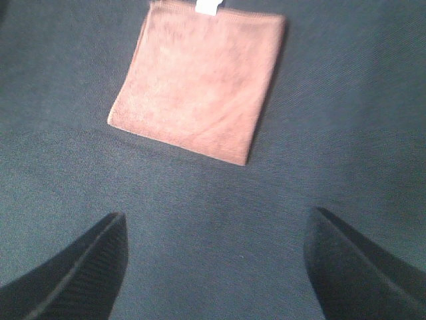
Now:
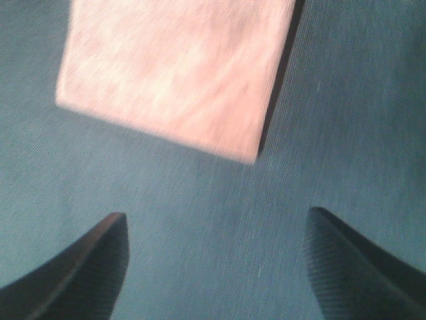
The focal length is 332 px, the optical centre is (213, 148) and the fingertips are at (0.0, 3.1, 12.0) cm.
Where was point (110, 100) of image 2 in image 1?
[147, 121]
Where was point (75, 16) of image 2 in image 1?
[132, 70]
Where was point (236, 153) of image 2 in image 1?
[231, 158]
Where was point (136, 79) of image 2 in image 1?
[168, 108]
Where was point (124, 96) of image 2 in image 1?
[158, 119]
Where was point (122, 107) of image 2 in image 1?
[155, 126]
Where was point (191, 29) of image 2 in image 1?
[209, 81]
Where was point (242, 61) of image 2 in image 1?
[239, 101]
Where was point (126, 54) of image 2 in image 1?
[164, 93]
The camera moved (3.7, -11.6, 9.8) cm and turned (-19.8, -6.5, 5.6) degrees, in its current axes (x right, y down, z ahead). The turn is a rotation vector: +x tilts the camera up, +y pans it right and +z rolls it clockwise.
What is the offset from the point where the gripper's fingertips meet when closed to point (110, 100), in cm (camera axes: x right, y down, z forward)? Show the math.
In image 1: (147, 121)
Lens distortion: small
Corrected for the turn = (147, 121) rotated by (19.8, 6.5, -5.6) degrees = (173, 4)
Shift in y = 4 - 100 = -96 px
Pixels from centre = 4 - 148 = -144 px
Depth = (focal length * move down - pixels from centre * move ahead) / shift = (332 * (-11.6) - (-144) * 9.8) / (-96) = (-3851.2 - (-1411.2)) / (-96) = -2440 / (-96) = 25.4 cm
Right of the camera = (x - centre x) * depth / focal length = (110 - 213) * 25.4 / 332 = -7.9 cm
Down from the camera = (y - centre y) * depth / focal length = (100 - 148) * 25.4 / 332 = -3.7 cm
Offset = (right, down, depth) - fingertips = (-7.9, -3.7, 25.4) - (0.0, 3.1, 12.0) = (-7.9, -6.8, 13.4) cm
Is that point where the fingertips would close? no
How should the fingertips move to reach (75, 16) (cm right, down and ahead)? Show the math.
In image 1: (132, 70)
Lens distortion: small
Corrected for the turn = (132, 70) rotated by (19.8, 6.5, -5.6) degrees = (148, -56)
Shift in x = 148 - 75 = 73 px
Pixels from centre = 148 - 213 = -65 px
Depth = (focal length * move right - pixels from centre * move ahead) / shift = (332 * 3.7 - (-65) * 9.8) / 73 = (1228.4 - (-637)) / 73 = 1865.4 / 73 = 25.6 cm
Right of the camera: about -10.5 cm
Down from the camera: about -10.1 cm
Offset = (right, down, depth) - fingertips = (-10.5, -10.1, 25.6) - (0.0, 3.1, 12.0) = (-10.5, -13.2, 13.6) cm
Is that point where the fingertips would close? no
